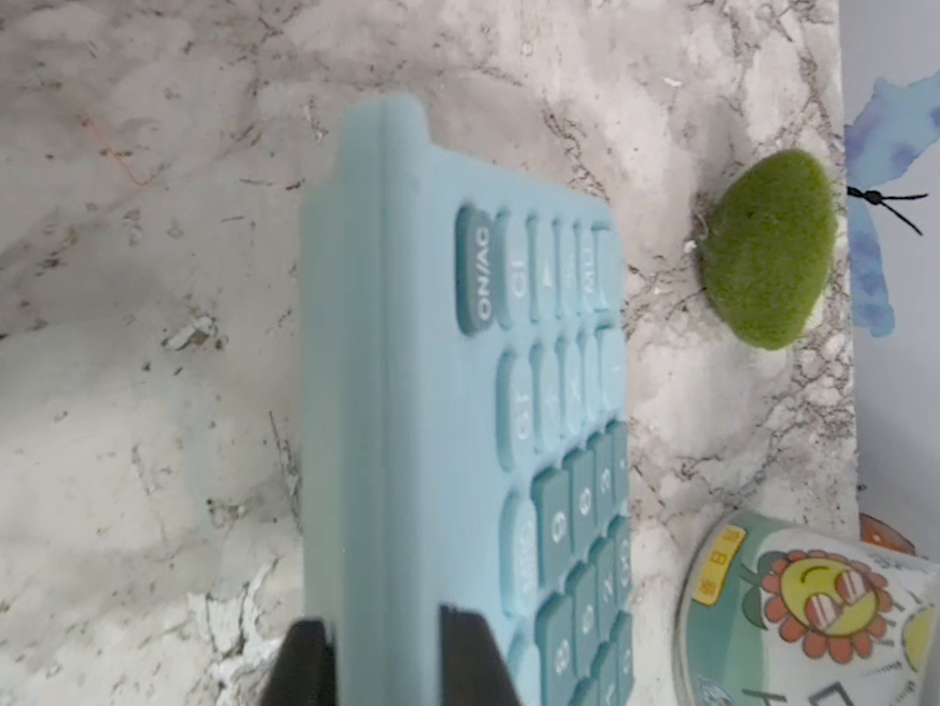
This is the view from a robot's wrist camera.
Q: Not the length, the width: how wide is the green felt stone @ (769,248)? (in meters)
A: I'd estimate 0.051 meters.
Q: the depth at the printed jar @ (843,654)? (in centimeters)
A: Around 24.0 centimeters.
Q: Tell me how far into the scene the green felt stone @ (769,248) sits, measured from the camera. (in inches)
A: Looks like 10.4 inches.
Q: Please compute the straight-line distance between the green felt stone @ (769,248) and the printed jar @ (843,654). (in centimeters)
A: Around 12.4 centimeters.
